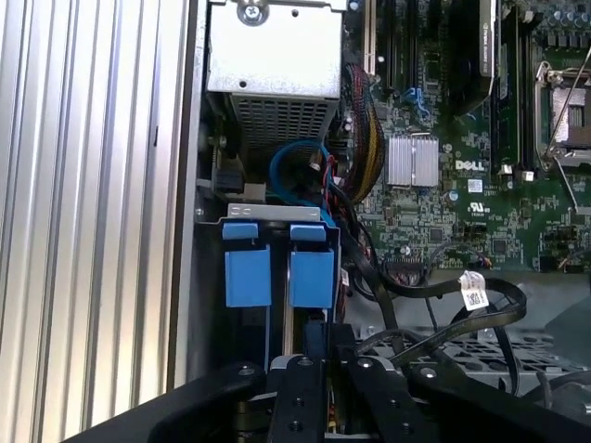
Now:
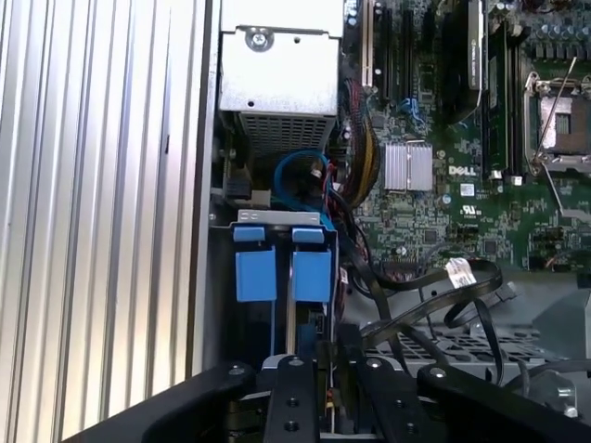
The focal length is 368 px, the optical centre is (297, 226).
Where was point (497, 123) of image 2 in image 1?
[508, 115]
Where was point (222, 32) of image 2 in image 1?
[210, 3]
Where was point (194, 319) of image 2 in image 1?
[177, 327]
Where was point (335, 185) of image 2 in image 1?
[335, 179]
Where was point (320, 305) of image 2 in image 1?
[320, 310]
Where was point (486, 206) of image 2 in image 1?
[495, 203]
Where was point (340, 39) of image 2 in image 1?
[343, 13]
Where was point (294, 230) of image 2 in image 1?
[292, 227]
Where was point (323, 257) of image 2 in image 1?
[325, 258]
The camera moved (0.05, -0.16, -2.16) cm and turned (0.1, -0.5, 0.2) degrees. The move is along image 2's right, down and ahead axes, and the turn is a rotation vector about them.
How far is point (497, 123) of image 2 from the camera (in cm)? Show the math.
Same point in image 1: (508, 115)
Lens distortion: small
Without the rotation = (508, 115) rotated by (-0.1, 0.5, -0.2) degrees = (512, 114)
Disparity in x = 512 - 497 = 15 px
Pixels from centre = 512 - 297 = 215 px
Depth = (focal length × move right - pixels from centre × move ahead) / disparity = (368 × 0.05 - 215 × (-2.16)) / 15 = (18.4 - (-464.4)) / 15 = 482.8 / 15 = 32.2 cm
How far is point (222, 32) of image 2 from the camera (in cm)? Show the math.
Same point in image 1: (210, 3)
Lens distortion: small
Without the rotation = (210, 3) rotated by (-0.1, 0.5, -0.2) degrees = (213, 5)
Disparity in y = 5 - 32 = -27 px
Pixels from centre = 5 - 226 = -221 px
Depth = (focal length × move down - pixels from centre × move ahead) / disparity = (368 × (-0.16) - (-221) × (-2.16)) / (-27) = (-58.88 - 477.36) / (-27) = -536.24 / (-27) = 19.9 cm
